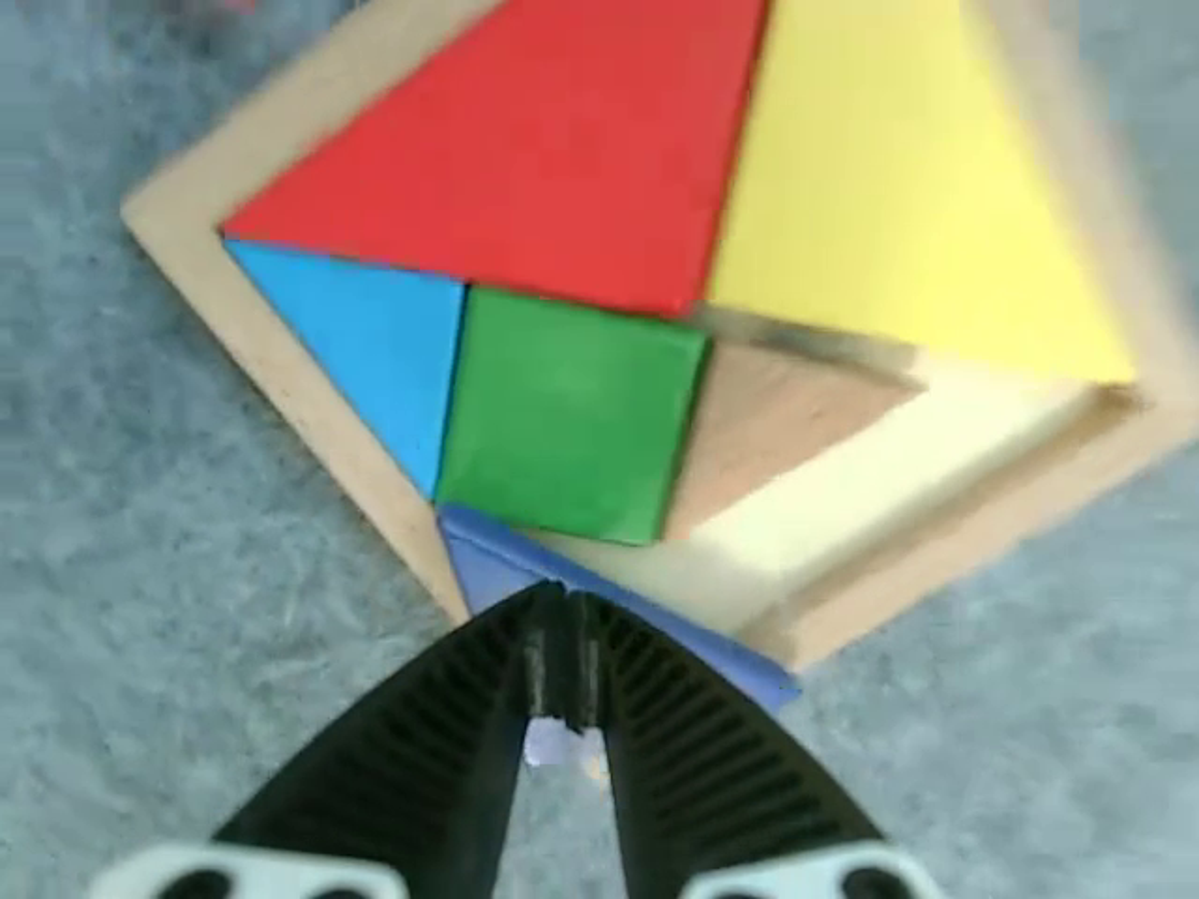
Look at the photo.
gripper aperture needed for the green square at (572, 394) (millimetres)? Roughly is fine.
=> 35
